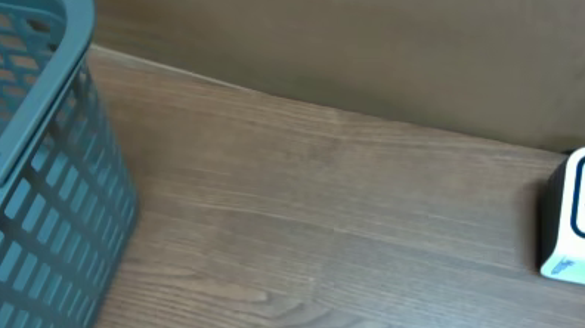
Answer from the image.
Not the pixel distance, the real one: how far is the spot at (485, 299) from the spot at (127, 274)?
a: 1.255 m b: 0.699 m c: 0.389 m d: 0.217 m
c
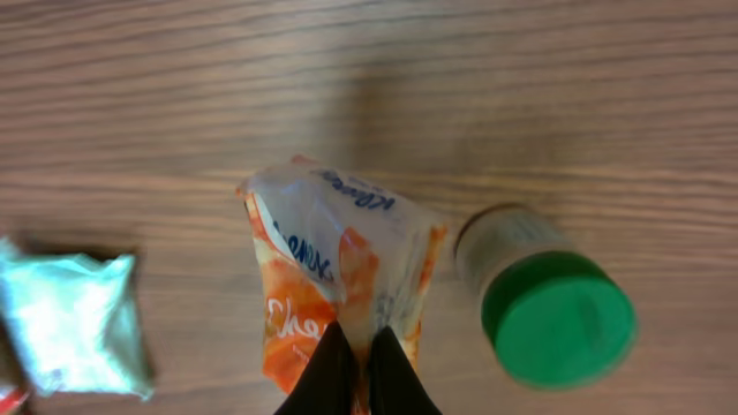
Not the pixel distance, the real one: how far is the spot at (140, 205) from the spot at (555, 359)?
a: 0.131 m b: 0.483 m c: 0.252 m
c
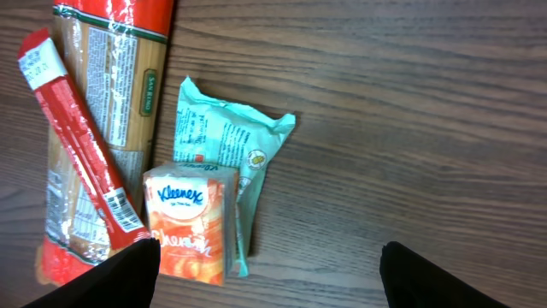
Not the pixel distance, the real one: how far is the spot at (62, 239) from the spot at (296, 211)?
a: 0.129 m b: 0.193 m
b
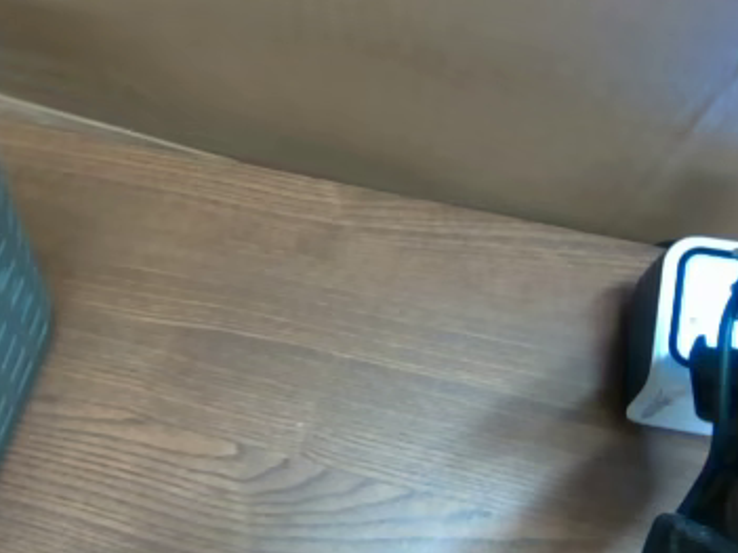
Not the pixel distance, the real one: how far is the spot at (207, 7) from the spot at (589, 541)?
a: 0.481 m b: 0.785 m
a
